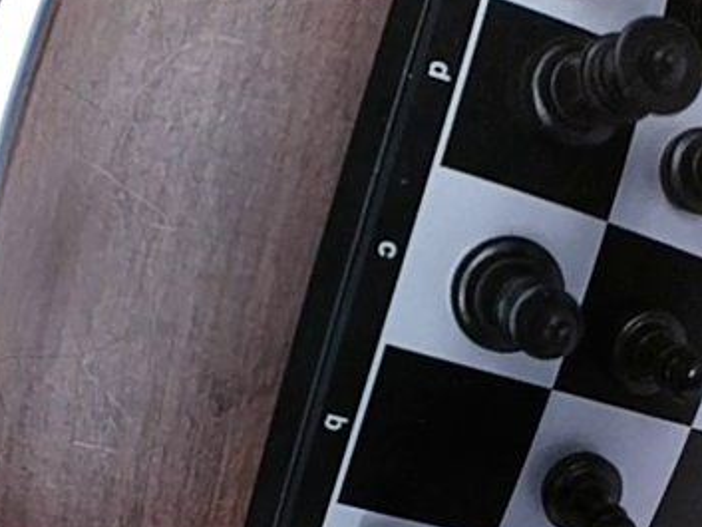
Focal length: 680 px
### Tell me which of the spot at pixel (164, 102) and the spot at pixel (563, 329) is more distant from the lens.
spot at pixel (164, 102)

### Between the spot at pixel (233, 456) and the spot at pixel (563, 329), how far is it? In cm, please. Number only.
8.0

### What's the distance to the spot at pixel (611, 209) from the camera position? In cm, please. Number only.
11.2

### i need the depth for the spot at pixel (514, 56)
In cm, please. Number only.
10.9

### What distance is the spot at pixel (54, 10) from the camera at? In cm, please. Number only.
12.4

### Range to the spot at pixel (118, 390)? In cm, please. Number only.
13.2

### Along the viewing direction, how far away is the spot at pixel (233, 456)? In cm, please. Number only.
13.4

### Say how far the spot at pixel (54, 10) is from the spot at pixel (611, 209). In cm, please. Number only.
11.5

